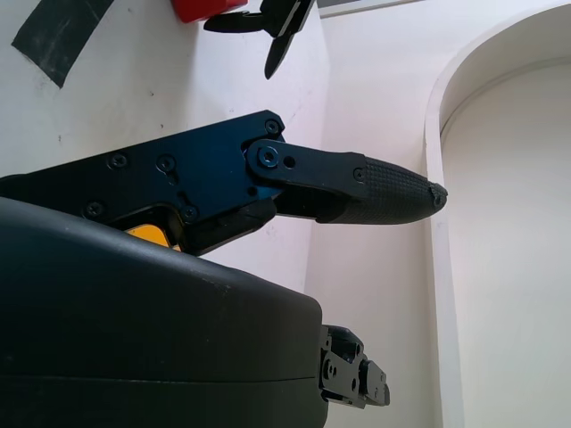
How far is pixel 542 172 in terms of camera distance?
940 mm

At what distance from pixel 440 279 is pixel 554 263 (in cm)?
36.7

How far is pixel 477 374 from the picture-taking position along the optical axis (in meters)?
0.754

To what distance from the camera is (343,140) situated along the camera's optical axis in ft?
3.603

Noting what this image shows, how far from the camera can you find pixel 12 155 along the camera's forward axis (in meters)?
0.167

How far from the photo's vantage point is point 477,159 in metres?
1.015

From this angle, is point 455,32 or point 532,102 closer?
point 532,102

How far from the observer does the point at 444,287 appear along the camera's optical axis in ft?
2.175

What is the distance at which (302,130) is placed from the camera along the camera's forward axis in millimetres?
692

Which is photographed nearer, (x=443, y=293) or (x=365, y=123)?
(x=443, y=293)

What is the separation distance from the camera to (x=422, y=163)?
953 mm

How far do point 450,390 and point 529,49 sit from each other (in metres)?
1.025

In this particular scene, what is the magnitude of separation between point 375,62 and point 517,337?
0.957 m

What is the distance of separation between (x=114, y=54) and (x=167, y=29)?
0.071m

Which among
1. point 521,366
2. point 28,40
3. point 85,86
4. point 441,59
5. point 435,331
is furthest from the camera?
point 441,59

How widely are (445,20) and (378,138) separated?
0.590 m

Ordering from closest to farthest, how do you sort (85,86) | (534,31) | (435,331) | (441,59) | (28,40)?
(28,40) → (85,86) → (435,331) → (534,31) → (441,59)

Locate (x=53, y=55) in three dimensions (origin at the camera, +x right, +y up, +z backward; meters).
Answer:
(-0.129, 0.086, -0.187)

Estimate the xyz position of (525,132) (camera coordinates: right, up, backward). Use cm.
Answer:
(68.2, 24.2, -101.7)

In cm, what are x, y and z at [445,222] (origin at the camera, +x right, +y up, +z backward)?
(32.1, -1.6, -73.5)

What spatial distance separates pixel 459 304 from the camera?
835 mm

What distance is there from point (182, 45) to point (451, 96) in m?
0.947

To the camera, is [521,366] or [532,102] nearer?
[521,366]
